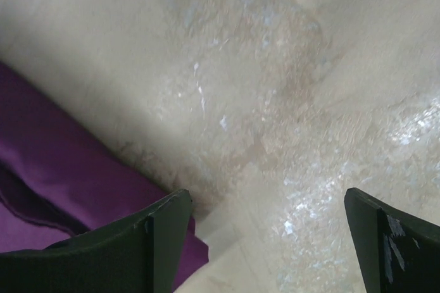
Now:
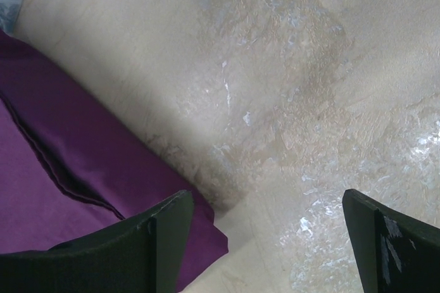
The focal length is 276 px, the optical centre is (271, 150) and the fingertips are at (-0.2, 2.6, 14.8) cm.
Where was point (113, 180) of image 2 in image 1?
[79, 193]
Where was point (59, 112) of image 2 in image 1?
[13, 123]
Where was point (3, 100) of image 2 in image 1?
out of view
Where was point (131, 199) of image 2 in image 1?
[99, 211]
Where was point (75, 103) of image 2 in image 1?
[33, 112]
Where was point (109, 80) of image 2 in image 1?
[72, 85]
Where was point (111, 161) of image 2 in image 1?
[76, 173]
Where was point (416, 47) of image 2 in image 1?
[396, 45]
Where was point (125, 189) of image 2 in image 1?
[93, 203]
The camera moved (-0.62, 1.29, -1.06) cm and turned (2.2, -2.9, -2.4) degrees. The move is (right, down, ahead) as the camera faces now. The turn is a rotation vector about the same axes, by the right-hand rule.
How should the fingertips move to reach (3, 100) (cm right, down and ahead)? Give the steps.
Match in image 1: out of view, so can't triangulate
Depth by eye ≈ 22.7 cm
Right of the camera ≈ -22.4 cm
Down from the camera ≈ -4.1 cm
From the fingertips = (right, down, depth) − fingertips = (-22.4, -4.1, 22.7) − (-0.2, 2.6, 14.8) = (-22.2, -6.7, 7.9) cm
Is that point where the fingertips would close? no
